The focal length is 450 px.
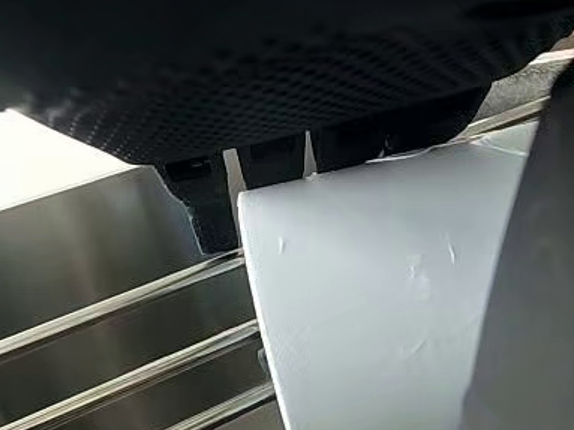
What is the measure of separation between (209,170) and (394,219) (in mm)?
46

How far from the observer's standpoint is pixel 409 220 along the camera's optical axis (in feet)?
0.286

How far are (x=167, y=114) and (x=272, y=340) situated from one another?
0.151 feet

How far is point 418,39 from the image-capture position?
6.5cm

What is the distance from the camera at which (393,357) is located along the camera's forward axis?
82 mm

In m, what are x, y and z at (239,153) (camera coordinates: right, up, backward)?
(-0.010, 0.013, -0.097)

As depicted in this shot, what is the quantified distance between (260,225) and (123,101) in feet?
0.131

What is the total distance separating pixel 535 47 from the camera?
0.073 metres

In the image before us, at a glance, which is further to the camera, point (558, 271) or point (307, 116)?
point (307, 116)

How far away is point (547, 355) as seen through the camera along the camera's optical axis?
5.9 cm

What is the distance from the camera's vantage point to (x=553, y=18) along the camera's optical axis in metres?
0.066

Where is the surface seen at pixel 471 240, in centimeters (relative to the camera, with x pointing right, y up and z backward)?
(3.2, -0.4, -8.4)

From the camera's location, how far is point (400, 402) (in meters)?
0.083

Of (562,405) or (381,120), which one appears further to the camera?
(381,120)

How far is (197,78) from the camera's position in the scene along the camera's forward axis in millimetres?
63

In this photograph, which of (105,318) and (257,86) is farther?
(105,318)

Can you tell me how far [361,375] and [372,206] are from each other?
3.1 centimetres

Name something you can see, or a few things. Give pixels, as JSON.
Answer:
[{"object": "cup", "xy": [396, 322]}]
